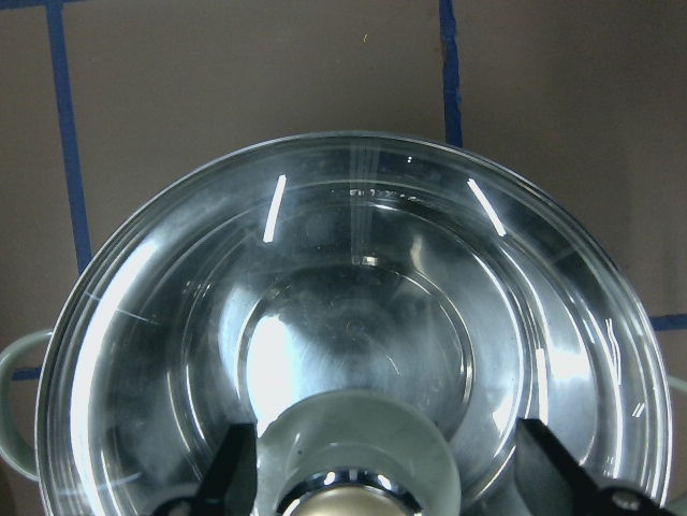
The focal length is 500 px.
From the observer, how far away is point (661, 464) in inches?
7.33

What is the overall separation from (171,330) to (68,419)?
2.48 inches

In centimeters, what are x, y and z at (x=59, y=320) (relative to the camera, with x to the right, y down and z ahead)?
(-10.8, 2.4, 18.8)

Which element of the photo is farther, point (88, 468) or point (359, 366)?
point (359, 366)

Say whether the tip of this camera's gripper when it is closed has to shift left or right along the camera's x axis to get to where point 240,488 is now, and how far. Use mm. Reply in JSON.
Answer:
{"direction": "left", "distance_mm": 39}

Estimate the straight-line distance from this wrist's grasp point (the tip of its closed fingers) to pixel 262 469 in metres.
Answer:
0.039

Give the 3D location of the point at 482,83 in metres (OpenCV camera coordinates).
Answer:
(0.084, -0.108, 0.308)

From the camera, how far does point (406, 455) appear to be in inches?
5.93

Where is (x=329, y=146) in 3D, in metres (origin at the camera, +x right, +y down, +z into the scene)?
(-0.006, -0.041, 0.186)

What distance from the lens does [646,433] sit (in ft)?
0.618

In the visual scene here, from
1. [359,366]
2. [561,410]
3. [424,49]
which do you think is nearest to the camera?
[561,410]

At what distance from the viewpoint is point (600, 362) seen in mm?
200

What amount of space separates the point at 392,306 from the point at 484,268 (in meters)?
0.055

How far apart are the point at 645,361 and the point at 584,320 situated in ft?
0.083

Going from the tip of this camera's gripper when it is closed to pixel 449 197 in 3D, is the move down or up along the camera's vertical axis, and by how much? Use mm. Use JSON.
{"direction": "up", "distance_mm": 81}

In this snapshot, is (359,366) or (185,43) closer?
(359,366)

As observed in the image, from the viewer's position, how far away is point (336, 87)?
1.021 feet

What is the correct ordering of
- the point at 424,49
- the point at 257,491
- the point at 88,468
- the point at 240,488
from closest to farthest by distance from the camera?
1. the point at 240,488
2. the point at 257,491
3. the point at 88,468
4. the point at 424,49

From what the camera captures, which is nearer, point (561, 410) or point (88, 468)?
point (88, 468)

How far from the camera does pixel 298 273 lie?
27.9 cm

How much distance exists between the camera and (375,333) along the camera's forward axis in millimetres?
283

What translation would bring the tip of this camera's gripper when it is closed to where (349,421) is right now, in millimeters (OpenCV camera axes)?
(-11, -7, -5)

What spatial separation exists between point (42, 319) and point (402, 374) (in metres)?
0.239

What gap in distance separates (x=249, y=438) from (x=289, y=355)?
14.4 centimetres

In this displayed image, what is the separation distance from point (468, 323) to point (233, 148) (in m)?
0.179

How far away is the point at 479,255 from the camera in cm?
25.8

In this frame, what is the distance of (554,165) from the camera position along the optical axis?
31.2 centimetres
